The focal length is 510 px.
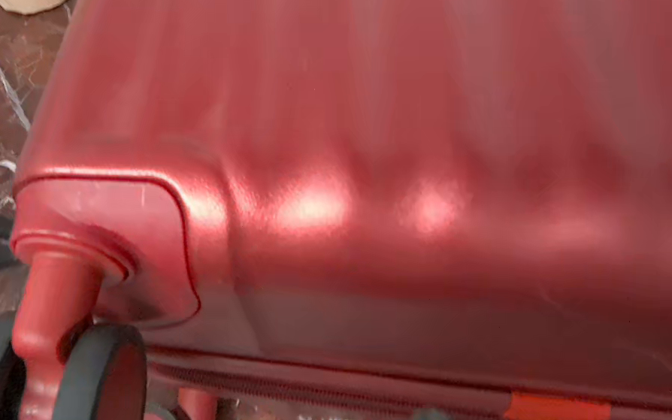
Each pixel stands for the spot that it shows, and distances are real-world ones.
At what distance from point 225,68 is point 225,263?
0.057 m

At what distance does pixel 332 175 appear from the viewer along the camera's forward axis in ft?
0.473

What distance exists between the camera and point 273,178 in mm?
145

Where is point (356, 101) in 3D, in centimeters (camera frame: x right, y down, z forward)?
(0.5, -2.9, 14.9)

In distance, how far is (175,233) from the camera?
0.496 ft

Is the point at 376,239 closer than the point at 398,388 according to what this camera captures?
Yes

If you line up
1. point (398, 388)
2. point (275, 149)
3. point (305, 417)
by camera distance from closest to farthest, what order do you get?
point (275, 149)
point (398, 388)
point (305, 417)

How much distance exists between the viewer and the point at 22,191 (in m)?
0.156

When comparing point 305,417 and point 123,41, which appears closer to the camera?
point 123,41

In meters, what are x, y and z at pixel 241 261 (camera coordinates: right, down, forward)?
(-0.029, 0.014, 0.153)

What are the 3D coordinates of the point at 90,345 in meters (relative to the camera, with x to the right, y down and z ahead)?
(-0.077, 0.041, 0.152)

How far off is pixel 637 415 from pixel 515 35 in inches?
5.53

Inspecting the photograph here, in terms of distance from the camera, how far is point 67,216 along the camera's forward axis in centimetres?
15.3

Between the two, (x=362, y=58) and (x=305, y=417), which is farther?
(x=305, y=417)

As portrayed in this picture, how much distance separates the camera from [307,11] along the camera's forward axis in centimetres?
16.1

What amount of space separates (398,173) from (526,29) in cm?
5.2

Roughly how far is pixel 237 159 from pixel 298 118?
21 mm

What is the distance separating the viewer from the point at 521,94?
0.488 ft

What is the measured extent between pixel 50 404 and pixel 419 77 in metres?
0.144

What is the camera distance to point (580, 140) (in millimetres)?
146

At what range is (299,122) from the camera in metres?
0.148

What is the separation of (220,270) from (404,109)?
0.069 metres

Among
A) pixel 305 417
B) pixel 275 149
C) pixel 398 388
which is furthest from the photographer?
pixel 305 417
